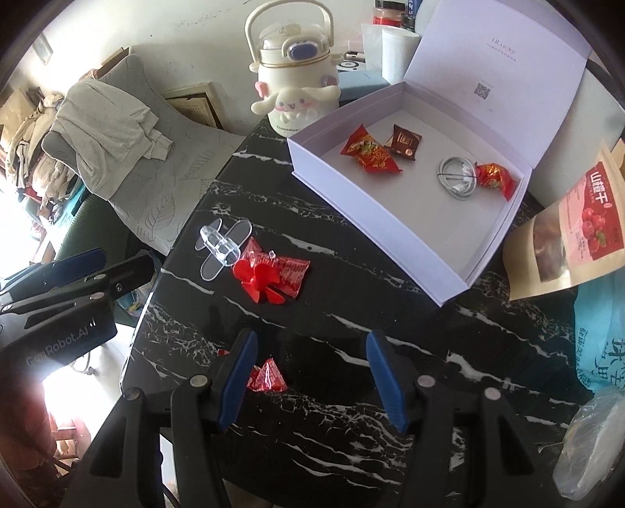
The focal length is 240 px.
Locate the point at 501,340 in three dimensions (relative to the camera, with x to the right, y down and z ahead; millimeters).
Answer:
(195, 72, 181)

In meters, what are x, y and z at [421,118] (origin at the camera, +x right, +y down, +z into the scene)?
(0.165, -0.226, 0.279)

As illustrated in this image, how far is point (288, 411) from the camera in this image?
0.187 metres

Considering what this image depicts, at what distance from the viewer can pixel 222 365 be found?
3.33 inches

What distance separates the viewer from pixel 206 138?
0.693 metres

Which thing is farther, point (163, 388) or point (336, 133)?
point (336, 133)

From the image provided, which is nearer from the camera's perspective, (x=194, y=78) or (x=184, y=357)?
(x=184, y=357)

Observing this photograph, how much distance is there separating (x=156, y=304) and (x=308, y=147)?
24.9cm

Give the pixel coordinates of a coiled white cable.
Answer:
(457, 176)

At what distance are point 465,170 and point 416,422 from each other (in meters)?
0.288

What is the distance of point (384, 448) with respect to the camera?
165 mm

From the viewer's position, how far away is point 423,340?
0.638ft

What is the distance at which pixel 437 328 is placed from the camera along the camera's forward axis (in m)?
0.196

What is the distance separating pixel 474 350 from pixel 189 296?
297 mm

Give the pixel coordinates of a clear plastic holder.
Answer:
(220, 245)

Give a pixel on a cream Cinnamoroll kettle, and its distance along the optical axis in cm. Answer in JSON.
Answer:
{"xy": [293, 81], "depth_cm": 19.1}

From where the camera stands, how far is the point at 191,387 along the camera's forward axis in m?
0.069

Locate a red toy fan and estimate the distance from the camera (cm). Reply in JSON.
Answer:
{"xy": [259, 281], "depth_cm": 20.0}

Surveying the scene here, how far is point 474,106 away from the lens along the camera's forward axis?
0.198m

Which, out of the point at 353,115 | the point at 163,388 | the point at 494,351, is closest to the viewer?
the point at 494,351

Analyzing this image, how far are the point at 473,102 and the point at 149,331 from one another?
19.18 inches

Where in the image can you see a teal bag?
(602, 332)

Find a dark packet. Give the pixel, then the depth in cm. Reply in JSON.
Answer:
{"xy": [406, 142], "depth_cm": 25.2}
